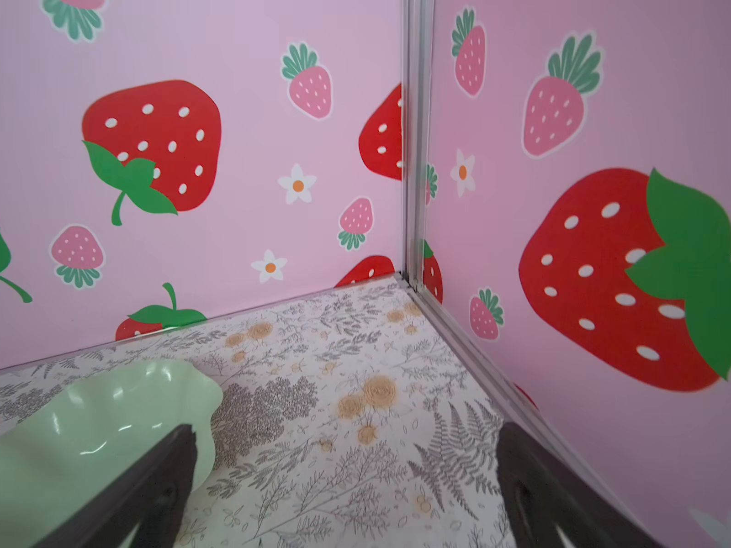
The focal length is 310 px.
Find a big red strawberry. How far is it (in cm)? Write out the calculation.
Position in the image: (630, 278)
Opposite edges: (603, 360), (700, 192)
Size in the image = sqrt((700 - 603)^2 + (360 - 192)^2) = 194 px
True size: about 15.0 cm
Distance from the camera = focal length * true size / size in the image = 310 * 15.0 / 194 = 24.0 cm
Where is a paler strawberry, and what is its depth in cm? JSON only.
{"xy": [554, 107], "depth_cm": 28.3}
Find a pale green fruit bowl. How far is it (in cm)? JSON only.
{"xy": [48, 465], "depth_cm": 31.6}
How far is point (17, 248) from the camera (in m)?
0.45
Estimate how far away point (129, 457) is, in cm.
33.5
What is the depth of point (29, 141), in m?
0.40
